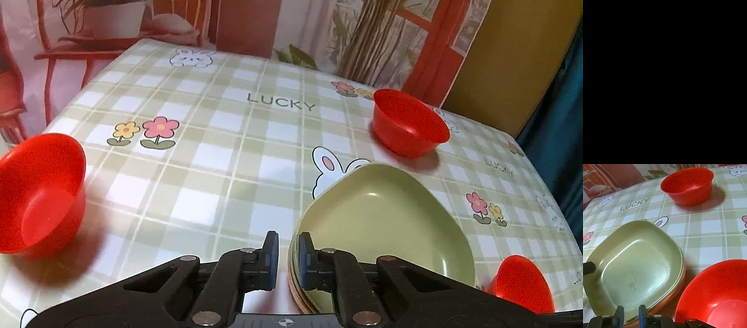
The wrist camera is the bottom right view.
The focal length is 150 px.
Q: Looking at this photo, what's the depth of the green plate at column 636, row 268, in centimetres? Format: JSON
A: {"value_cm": 23.0}
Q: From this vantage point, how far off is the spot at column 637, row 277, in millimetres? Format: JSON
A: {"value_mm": 221}
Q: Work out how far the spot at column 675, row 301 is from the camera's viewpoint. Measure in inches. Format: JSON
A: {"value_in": 7.8}
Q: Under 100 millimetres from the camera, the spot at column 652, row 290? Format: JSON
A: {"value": false}
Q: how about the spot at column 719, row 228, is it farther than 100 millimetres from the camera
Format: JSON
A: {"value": true}
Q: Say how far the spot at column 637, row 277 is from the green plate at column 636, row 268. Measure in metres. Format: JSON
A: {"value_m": 0.015}
